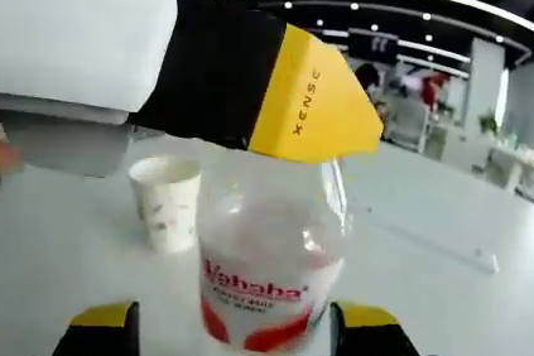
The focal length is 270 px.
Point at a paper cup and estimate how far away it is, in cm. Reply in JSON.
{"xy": [164, 202], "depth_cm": 23.2}
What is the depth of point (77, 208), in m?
0.320
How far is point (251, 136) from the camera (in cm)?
4.5
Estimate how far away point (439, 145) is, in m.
2.186
